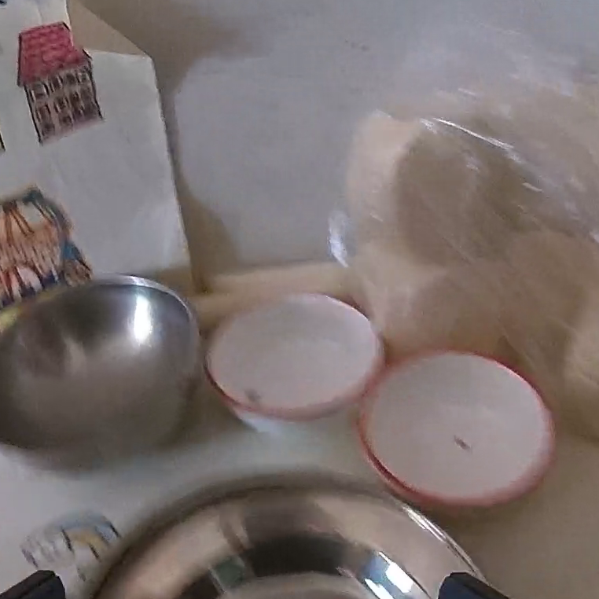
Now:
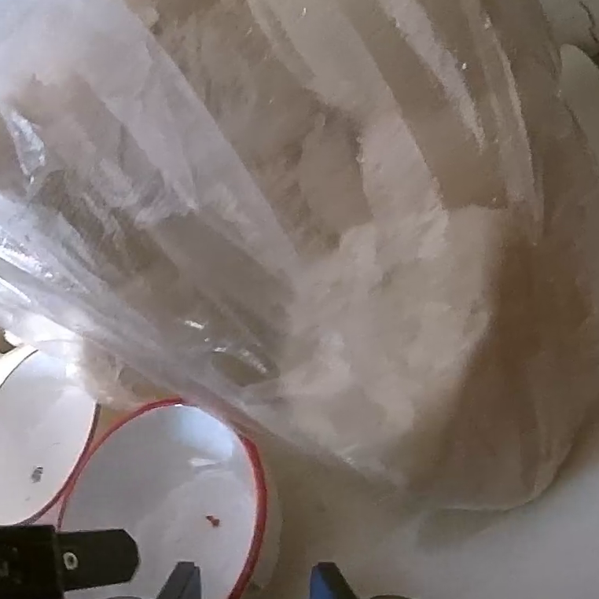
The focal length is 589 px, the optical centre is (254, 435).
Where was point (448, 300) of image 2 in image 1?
out of view
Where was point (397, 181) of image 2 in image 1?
out of view
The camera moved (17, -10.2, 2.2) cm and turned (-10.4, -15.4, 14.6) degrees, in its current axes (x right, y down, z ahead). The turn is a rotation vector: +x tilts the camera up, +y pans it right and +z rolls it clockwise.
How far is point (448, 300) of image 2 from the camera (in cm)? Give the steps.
Same point in image 1: out of view, so can't triangulate
Estimated depth ≈ 10.1 cm
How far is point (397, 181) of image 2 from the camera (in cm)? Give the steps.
Same point in image 1: out of view, so can't triangulate
Estimated depth ≈ 10.1 cm
